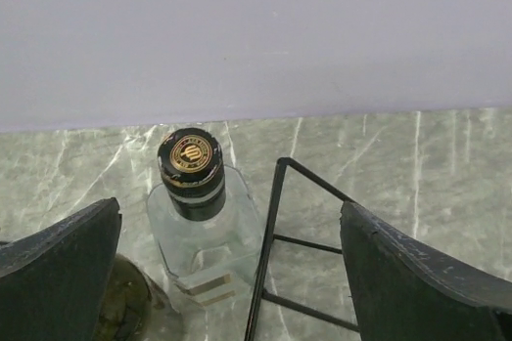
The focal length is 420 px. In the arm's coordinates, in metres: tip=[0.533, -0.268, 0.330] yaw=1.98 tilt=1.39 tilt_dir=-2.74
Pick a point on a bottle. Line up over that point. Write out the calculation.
Bottle: at (206, 222)
Going straight down, the gripper lands at: (223, 325)
Offset right in the image ~ -0.012 m
Offset up in the image ~ 0.024 m
Image right, in the arm's axes = (cos(yaw), sin(yaw)) = (cos(1.98), sin(1.98)) = (-0.398, 0.917)
Image up, in the arm's axes = (-sin(yaw), cos(yaw)) = (-0.917, -0.398)
Move = offset right * image right + offset up * image up = -0.012 * (-0.398, 0.917) + 0.024 * (-0.917, -0.398) = (-0.017, -0.021) m
Goal = tip + move = (0.533, -0.268) + (-0.017, -0.021) = (0.516, -0.289) m
Length of the move = sqrt((-0.017)**2 + (-0.021)**2) = 0.027 m
Lined up to begin with (within 0.02 m)? 0.027 >= 0.02, so no
